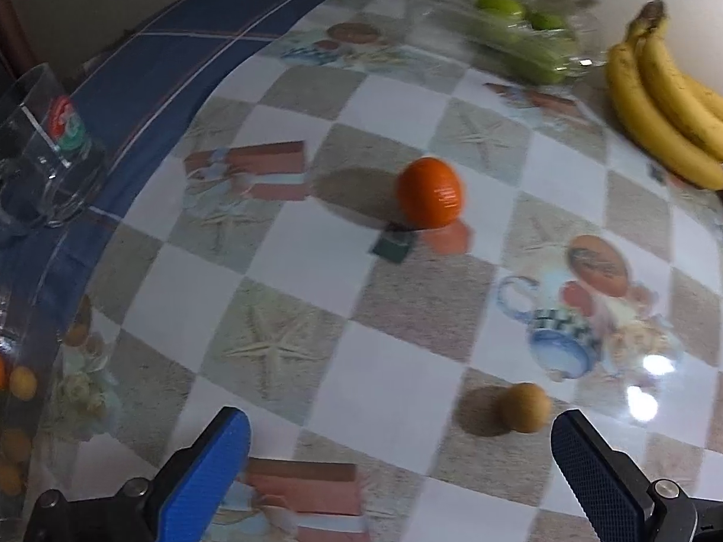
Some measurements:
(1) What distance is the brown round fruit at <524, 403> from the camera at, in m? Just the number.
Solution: 0.162
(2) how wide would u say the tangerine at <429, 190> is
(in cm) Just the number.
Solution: 3.5
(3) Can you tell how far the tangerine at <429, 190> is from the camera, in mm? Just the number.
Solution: 180
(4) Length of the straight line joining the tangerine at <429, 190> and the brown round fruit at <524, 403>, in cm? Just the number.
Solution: 11.7
